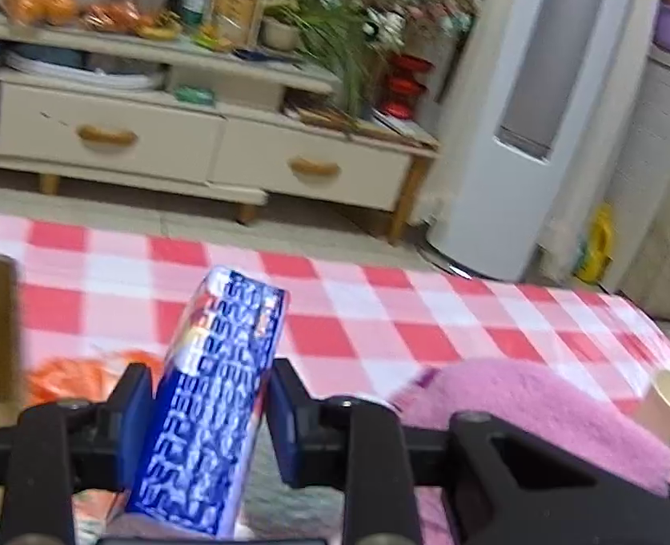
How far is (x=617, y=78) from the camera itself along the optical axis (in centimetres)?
129.2

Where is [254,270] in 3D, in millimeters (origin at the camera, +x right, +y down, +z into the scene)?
(-67, -2, 498)

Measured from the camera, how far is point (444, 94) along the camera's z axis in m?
1.574

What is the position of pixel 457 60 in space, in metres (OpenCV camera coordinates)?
(0.352, -0.565, 1.549)

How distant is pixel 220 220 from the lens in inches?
54.16

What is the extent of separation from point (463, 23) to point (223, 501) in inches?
58.20

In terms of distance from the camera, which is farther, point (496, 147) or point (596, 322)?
point (496, 147)

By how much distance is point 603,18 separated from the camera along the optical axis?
1.221 metres

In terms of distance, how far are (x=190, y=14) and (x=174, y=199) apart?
1.455 ft

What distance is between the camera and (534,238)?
1.480m

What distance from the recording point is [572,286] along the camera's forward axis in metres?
1.665

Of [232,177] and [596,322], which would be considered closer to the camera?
[596,322]

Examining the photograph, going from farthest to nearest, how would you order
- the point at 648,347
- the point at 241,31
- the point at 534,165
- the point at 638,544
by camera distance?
the point at 534,165 > the point at 241,31 > the point at 648,347 > the point at 638,544

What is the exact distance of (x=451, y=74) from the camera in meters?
1.563

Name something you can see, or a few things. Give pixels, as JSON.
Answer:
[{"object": "blue-patterned packet", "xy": [215, 395]}]

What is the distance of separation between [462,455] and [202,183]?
1285mm

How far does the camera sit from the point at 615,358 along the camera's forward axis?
0.598 m

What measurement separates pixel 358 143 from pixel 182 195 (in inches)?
17.40
